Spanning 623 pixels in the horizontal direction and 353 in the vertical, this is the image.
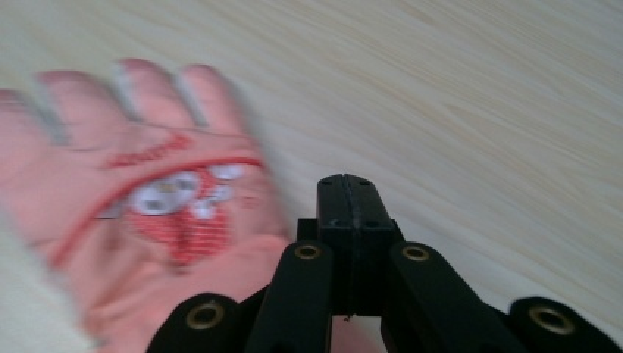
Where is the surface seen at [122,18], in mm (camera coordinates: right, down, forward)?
(-129, -108, 216)

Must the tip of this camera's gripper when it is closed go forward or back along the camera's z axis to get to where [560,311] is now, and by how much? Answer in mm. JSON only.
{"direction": "back", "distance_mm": 57}

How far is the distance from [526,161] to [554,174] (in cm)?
1.6

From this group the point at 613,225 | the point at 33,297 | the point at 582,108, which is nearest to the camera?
the point at 33,297

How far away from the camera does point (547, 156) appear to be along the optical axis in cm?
18.5

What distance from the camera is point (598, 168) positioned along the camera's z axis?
18.3cm

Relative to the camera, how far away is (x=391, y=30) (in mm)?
218

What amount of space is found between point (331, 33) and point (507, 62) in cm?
11.9

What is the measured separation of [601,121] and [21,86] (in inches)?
13.96

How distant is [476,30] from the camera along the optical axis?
22.1cm

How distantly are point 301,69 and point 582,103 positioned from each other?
0.581 ft

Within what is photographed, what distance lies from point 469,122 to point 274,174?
12.1 cm

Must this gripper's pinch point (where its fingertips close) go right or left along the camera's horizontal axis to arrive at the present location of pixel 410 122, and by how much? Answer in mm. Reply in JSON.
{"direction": "right", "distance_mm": 51}

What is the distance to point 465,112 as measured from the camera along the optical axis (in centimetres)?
19.4

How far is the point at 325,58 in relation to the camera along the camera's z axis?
207 mm

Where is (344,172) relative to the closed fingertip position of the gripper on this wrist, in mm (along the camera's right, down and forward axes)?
(10, -8, 65)

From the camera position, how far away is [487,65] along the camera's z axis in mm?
209

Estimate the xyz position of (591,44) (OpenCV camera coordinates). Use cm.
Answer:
(19.0, -8.9, 21.6)

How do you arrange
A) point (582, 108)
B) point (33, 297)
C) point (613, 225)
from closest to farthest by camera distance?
point (33, 297), point (613, 225), point (582, 108)

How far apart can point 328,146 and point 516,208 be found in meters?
0.108

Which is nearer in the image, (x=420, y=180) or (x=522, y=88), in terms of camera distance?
(x=420, y=180)

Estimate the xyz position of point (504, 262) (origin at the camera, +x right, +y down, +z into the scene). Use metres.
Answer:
(0.098, 0.044, 0.160)

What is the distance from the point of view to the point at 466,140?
0.614ft

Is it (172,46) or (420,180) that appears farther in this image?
(172,46)

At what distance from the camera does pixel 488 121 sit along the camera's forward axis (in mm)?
193

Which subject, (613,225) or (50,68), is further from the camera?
(50,68)

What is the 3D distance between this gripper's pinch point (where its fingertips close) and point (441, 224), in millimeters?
83
